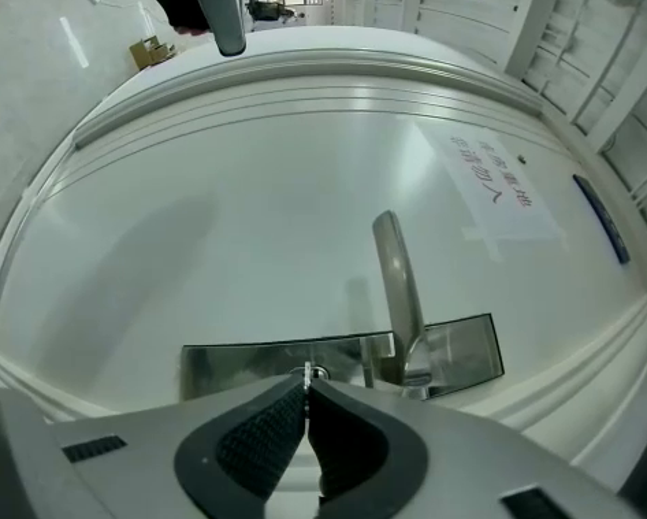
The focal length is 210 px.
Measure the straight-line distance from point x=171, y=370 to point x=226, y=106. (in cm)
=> 56
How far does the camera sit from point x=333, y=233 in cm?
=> 24
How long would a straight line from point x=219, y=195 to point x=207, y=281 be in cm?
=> 13
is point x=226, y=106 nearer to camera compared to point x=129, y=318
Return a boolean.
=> false
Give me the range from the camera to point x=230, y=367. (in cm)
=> 16
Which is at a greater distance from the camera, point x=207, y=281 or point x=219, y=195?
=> point x=219, y=195
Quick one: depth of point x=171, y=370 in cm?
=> 16
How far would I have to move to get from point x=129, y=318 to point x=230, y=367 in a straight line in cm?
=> 16
